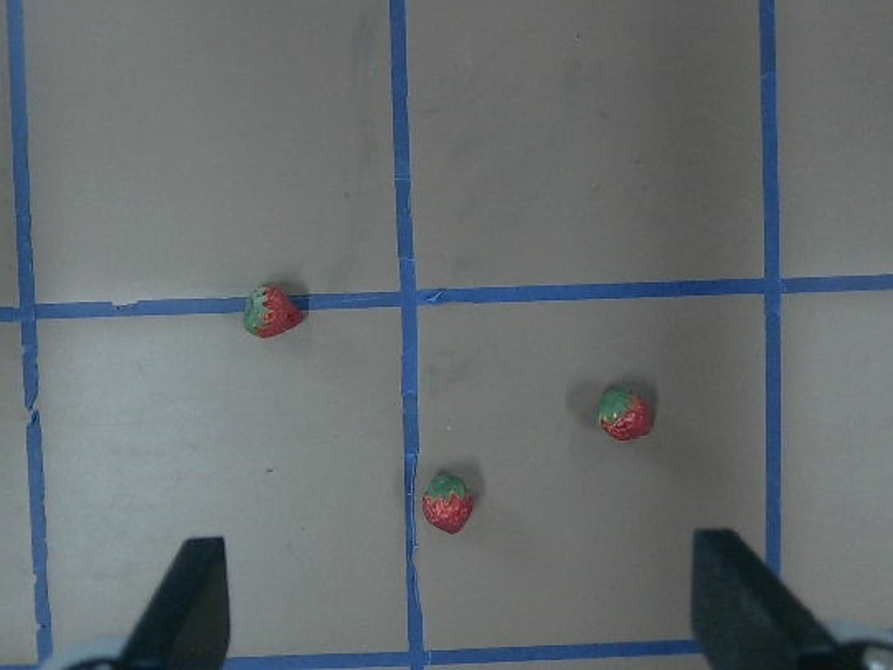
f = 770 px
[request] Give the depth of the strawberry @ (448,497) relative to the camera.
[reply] Its depth is about 47.6 cm.
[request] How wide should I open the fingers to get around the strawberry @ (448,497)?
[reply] 3.0 cm or so.
